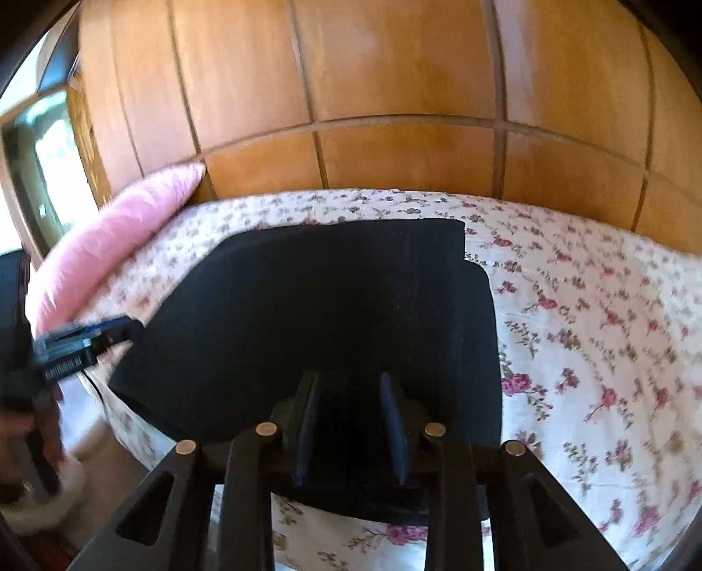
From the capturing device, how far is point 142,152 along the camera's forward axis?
602mm

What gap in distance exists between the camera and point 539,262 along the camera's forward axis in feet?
0.883

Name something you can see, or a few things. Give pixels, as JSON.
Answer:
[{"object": "pants", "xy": [334, 316]}]

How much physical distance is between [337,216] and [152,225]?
0.483 m

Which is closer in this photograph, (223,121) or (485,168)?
(485,168)

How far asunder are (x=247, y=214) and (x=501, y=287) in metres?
0.459

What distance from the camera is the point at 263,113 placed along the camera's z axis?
47.5cm

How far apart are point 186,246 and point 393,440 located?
496 millimetres

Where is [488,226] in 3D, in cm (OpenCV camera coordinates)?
(19.8, -11.3, 33.6)

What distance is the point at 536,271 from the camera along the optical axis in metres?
0.256

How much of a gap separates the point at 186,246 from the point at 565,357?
57.0 cm

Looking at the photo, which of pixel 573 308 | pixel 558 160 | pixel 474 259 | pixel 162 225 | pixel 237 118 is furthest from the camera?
pixel 162 225

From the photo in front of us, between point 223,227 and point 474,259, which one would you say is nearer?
point 474,259

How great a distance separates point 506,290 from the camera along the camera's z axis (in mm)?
240

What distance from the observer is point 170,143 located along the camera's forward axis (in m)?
0.566

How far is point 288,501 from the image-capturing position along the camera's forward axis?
12.9 centimetres

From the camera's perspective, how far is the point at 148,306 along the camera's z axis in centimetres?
30.5

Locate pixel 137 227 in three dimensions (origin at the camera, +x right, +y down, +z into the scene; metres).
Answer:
(-0.494, -0.185, 0.468)
